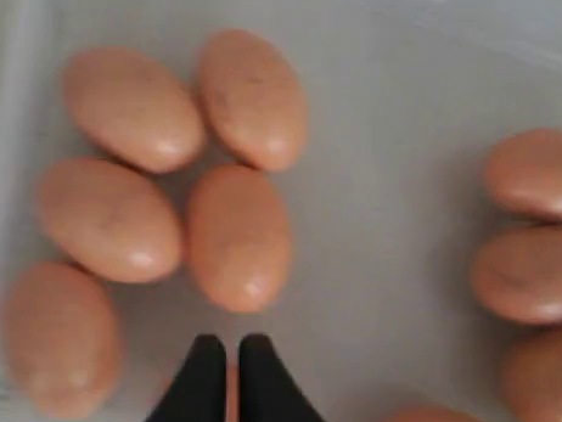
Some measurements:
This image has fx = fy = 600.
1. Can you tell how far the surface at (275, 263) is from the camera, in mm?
Maybe 226 mm.
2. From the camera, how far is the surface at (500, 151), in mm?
Depth: 274 mm.
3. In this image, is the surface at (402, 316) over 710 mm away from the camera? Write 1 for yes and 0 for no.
0
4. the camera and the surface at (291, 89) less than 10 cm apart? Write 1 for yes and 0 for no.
0
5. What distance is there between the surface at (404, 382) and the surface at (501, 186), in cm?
Best guess: 10.0 cm.
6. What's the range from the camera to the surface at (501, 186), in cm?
Roughly 27.2 cm from the viewpoint.
